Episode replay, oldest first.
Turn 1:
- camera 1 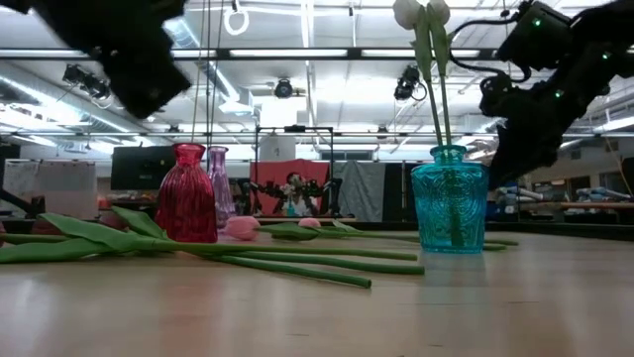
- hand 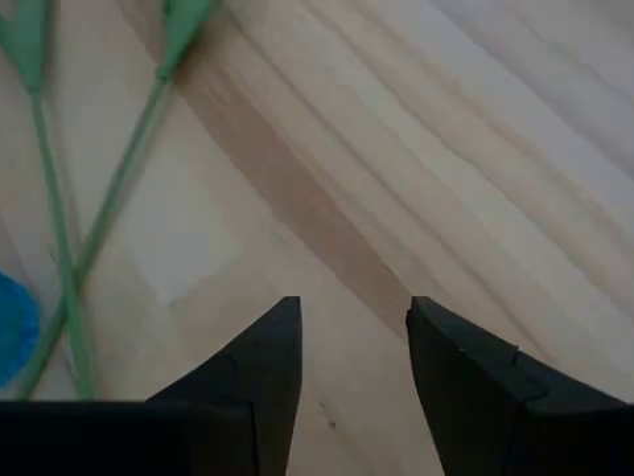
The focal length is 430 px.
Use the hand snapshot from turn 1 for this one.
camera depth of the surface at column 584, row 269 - 18.2 centimeters.
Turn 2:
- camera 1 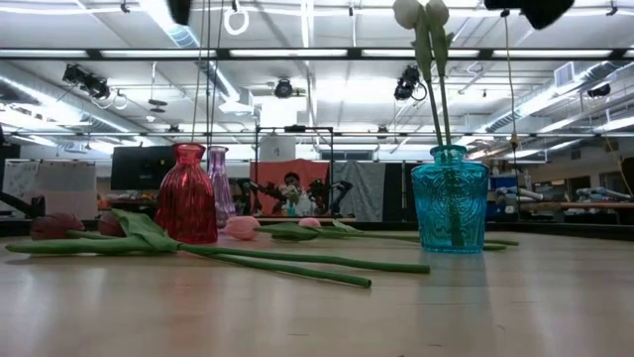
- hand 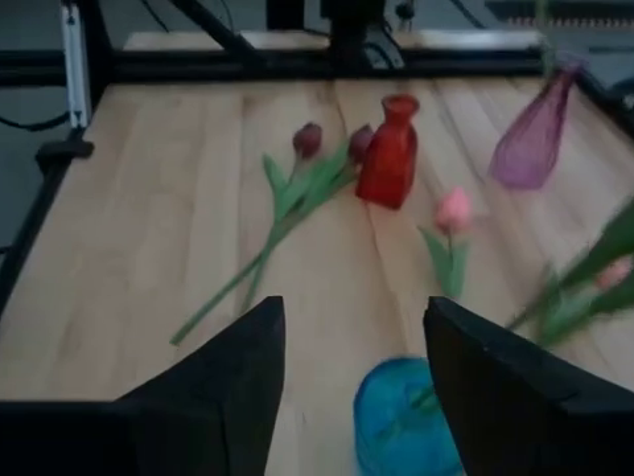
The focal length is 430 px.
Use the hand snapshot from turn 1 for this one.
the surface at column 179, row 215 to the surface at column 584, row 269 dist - 18.5 centimeters.
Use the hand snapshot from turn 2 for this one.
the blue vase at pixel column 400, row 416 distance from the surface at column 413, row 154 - 27.8 centimeters.
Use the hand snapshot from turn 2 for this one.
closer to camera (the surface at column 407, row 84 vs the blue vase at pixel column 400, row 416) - The blue vase at pixel column 400, row 416.
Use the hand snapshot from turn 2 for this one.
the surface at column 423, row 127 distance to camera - 57.2 centimeters.
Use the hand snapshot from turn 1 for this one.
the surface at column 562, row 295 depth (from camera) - 17.9 centimeters.
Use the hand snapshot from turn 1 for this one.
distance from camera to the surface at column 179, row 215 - 20.8 centimeters.
